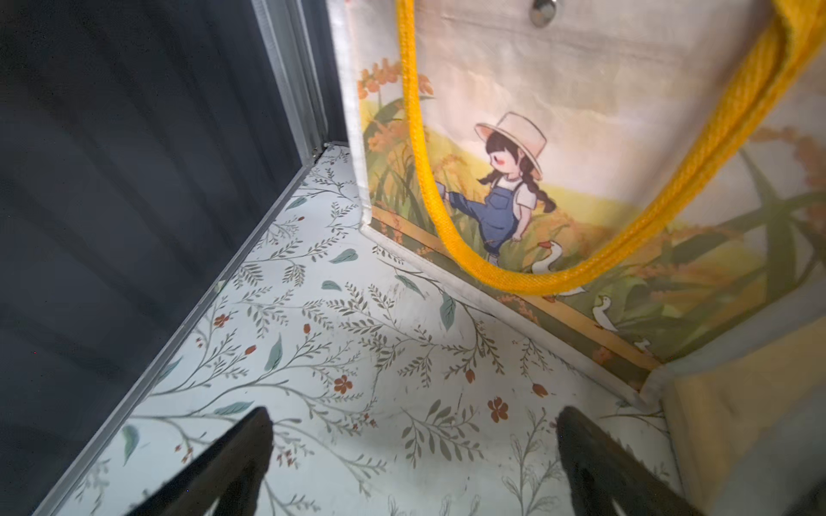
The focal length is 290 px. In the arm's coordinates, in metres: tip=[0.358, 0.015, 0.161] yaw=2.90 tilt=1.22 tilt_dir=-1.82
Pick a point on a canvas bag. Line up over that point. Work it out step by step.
Canvas bag: pixel (600, 90)
Going straight down, the gripper lands at: (408, 485)
Error right in the image ≈ 0.086 m
Error up in the image ≈ 0.116 m
Image right, in the arm's axes = (cos(yaw), sin(yaw)) = (cos(2.90), sin(2.90)) = (-0.971, 0.239)
Image up, in the arm's axes = (-sin(yaw), cos(yaw)) = (-0.239, -0.971)
Move = error right × image right + error up × image up = 0.086 × (-0.971, 0.239) + 0.116 × (-0.239, -0.971) = (-0.111, -0.092) m
Goal = tip + move = (0.358, 0.015) + (-0.111, -0.092) = (0.247, -0.077) m
Distance to move = √((-0.111)² + (-0.092)²) = 0.144 m
Lined up already (within 0.02 m)? 0.144 ≥ 0.02, so no
